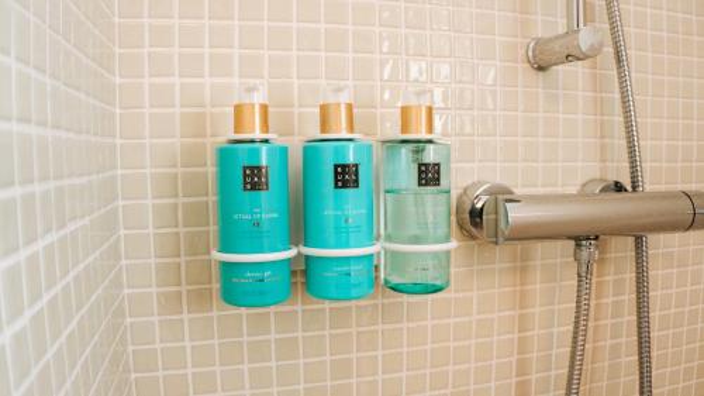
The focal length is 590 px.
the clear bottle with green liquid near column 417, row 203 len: 7.7 inches
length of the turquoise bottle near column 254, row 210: 7.6 inches
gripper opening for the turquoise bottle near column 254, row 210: 2.3 inches
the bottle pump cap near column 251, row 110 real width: 1.2 inches
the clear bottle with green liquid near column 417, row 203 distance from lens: 22.6 inches
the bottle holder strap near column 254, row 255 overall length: 2.9 inches
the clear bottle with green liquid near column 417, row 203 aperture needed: 2.5 inches
